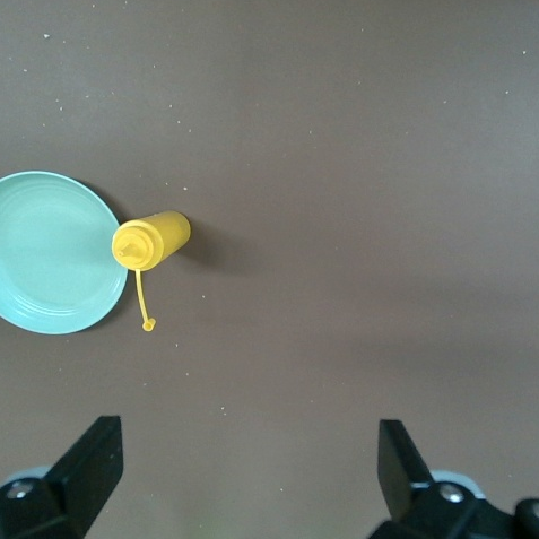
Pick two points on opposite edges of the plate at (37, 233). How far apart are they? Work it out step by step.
Physical size: about 19.8 cm
Opposite edges: (27, 172), (57, 333)
Apparent size = sqrt((57 - 27)^2 + (333 - 172)^2) = 164 px
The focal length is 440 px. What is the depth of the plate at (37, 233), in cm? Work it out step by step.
Depth = focal length * physical size / apparent size = 440 * 19.8 / 164 = 53.1 cm
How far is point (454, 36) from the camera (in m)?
0.49
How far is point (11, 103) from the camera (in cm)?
50.5
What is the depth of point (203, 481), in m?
0.62
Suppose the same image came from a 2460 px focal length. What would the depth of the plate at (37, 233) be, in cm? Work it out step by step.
Depth = focal length * physical size / apparent size = 2460 * 19.8 / 164 = 297.0 cm
